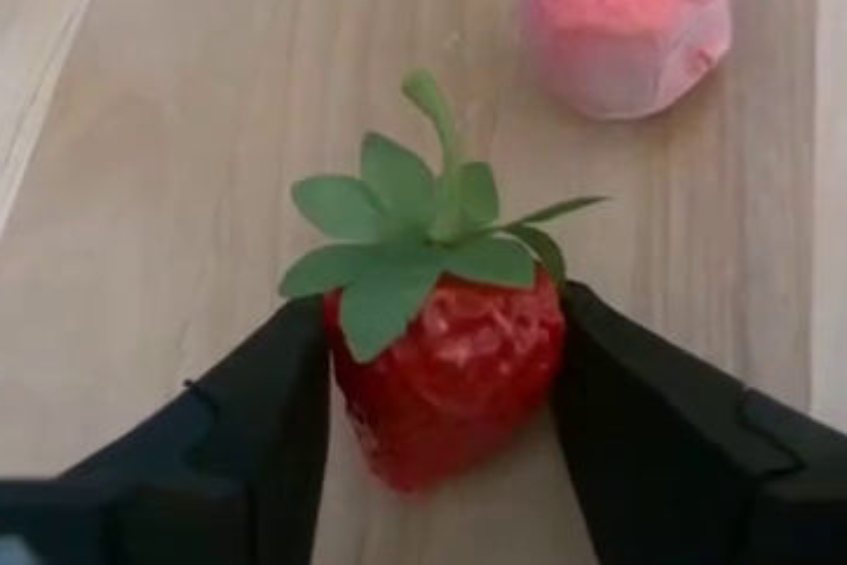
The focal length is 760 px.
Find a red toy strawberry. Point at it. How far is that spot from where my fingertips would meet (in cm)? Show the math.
Where the fingertips would meet: pixel (437, 323), depth ≈ 10.9 cm
Red toy strawberry: pixel (432, 280), depth ≈ 8.4 cm
Forward = object depth − fingertip depth = 8.4 − 10.9 = -2.5 cm
Right of the fingertips ≈ -0.3 cm
Down from the fingertips ≈ -0.9 cm
Distance = √(forward² + right² + down²) = √((-2.5)² + (-0.3)² + (-0.9)²) = 2.7 cm
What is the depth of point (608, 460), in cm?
8.2
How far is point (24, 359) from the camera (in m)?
0.113
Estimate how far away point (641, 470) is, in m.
0.075
